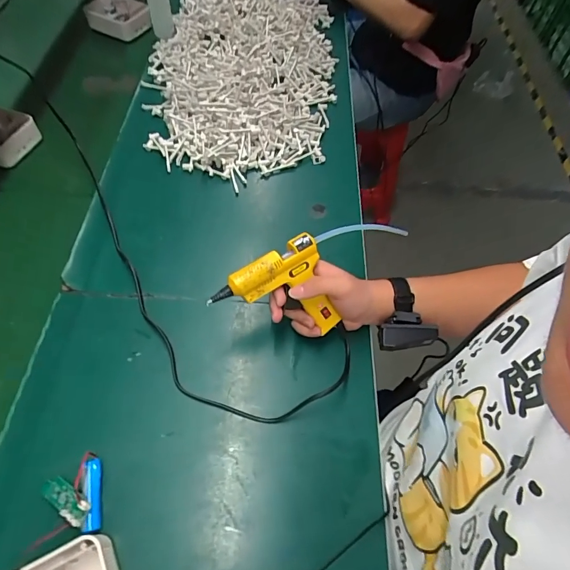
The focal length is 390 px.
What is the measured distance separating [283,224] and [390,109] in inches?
28.02

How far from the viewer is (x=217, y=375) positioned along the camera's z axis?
0.507 metres

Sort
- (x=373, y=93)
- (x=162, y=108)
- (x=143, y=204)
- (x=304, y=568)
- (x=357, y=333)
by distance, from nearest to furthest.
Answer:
(x=304, y=568) < (x=357, y=333) < (x=143, y=204) < (x=162, y=108) < (x=373, y=93)

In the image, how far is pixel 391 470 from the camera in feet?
1.522

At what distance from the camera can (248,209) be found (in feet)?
2.193

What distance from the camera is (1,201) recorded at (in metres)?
0.613

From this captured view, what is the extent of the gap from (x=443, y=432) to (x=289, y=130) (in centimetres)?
57.5

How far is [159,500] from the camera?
42.8 centimetres

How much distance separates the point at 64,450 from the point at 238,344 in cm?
26.6

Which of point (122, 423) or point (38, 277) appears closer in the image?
point (122, 423)

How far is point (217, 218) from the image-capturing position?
25.83 inches

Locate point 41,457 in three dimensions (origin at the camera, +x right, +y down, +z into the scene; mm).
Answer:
(-274, 194, 440)

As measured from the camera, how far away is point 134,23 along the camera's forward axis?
0.904m

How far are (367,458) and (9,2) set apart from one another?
142.5cm

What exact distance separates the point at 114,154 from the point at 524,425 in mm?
699

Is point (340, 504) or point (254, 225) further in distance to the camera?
point (254, 225)

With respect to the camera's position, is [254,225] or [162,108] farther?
[162,108]

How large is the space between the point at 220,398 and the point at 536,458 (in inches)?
13.44

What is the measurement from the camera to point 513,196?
5.772ft

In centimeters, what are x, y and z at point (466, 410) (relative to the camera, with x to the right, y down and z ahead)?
(15.8, 10.9, 34.0)

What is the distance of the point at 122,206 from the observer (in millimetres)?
626

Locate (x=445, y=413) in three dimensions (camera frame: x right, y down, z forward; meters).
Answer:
(0.157, 0.126, 0.382)

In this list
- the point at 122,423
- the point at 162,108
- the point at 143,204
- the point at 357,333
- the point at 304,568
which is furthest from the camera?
the point at 162,108
